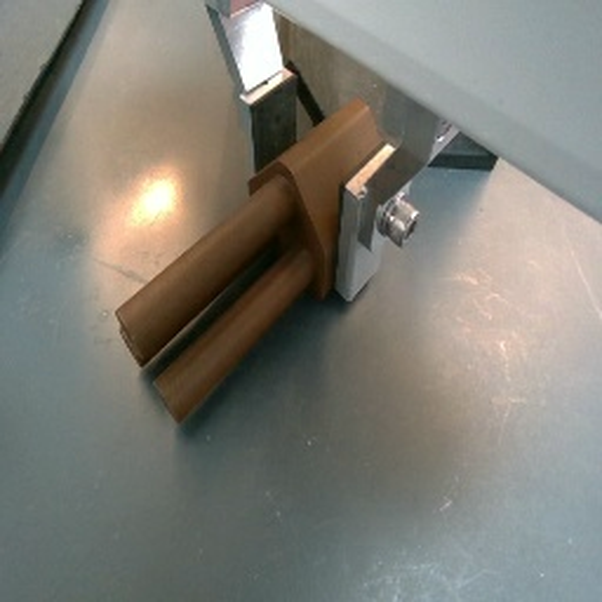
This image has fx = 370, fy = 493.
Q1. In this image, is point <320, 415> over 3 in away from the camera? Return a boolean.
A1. True

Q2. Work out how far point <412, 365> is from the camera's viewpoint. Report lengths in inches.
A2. About 5.1 in

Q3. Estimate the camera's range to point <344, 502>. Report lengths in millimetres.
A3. About 109 mm

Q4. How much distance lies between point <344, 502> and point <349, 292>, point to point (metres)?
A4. About 0.054 m

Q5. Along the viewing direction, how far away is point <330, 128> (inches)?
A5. About 5.3 in

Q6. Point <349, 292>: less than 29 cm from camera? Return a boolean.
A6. True

